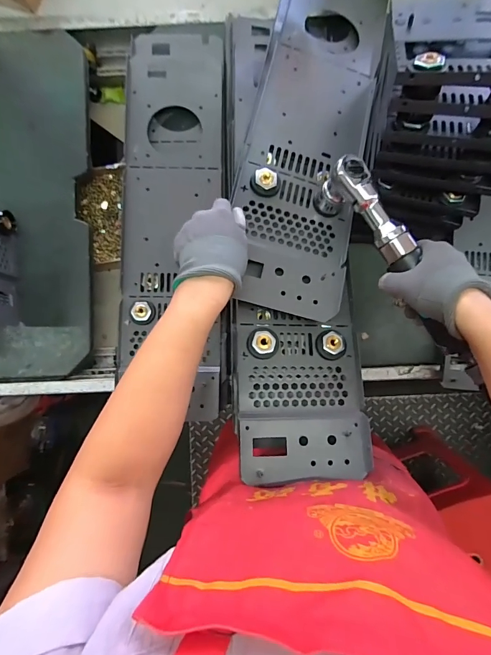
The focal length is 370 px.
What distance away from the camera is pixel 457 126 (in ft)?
1.359

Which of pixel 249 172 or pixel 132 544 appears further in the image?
pixel 249 172

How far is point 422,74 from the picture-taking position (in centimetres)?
36.4

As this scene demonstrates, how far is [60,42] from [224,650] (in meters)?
0.851

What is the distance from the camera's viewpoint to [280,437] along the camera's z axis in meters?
0.417

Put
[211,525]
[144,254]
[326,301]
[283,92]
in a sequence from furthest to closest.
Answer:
1. [144,254]
2. [283,92]
3. [326,301]
4. [211,525]

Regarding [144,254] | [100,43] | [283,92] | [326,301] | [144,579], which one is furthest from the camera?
[100,43]

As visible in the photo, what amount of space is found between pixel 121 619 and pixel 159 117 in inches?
25.97

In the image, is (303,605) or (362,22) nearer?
(303,605)

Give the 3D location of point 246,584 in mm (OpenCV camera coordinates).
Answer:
(1, 164, 231)

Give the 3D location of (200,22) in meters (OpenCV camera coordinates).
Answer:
(-0.078, -0.529, 0.653)

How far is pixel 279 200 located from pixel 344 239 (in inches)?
3.83

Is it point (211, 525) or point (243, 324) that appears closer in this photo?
point (211, 525)

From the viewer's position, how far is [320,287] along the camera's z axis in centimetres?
44.2

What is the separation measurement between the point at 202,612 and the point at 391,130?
19.08 inches

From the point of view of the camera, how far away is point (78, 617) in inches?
8.23

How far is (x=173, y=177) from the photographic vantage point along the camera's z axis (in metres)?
0.596

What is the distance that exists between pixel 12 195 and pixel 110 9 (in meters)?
0.375

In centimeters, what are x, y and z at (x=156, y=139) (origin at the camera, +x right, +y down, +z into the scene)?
(-14.4, -30.5, 61.0)

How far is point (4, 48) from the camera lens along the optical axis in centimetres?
66.1

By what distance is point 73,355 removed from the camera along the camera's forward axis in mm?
619

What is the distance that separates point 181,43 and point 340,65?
10.87 inches

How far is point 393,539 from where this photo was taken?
0.845 ft
